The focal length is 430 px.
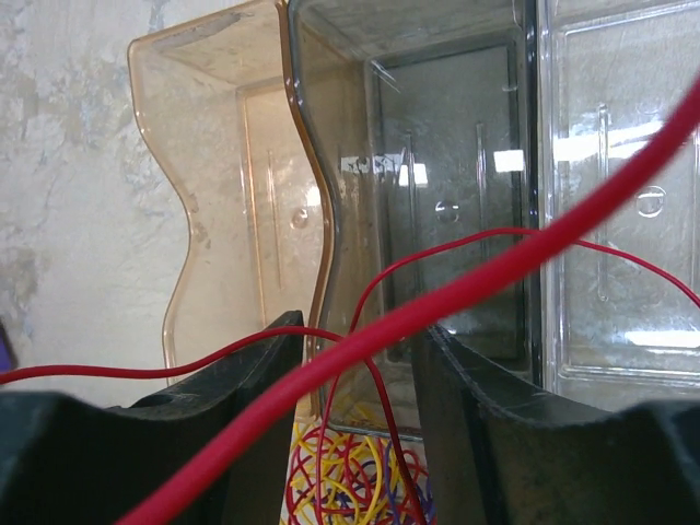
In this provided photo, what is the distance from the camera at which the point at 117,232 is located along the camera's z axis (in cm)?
29.1

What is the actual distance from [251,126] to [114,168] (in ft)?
0.377

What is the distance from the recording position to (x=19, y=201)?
0.330 m

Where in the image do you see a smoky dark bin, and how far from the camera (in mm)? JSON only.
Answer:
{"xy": [447, 197], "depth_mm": 199}

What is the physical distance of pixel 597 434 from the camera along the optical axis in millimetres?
37

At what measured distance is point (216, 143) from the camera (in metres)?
0.249

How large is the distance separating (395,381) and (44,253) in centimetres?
28.9

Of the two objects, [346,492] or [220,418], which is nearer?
[220,418]

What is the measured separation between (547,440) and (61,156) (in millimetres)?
361

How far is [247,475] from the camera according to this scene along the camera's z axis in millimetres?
73

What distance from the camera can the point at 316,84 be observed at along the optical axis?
0.530ft

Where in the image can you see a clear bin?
[613,220]

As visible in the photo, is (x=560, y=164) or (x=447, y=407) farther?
(x=560, y=164)

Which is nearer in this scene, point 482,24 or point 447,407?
point 447,407

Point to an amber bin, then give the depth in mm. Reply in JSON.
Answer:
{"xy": [234, 175], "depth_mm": 244}

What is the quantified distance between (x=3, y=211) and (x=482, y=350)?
379 millimetres

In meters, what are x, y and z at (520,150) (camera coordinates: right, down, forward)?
(0.069, -0.051, 0.184)

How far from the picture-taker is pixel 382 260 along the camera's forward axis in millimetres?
215

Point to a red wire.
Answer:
(470, 279)

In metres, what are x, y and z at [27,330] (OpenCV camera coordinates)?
(-0.272, 0.051, 0.349)

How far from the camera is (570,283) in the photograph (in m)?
0.184
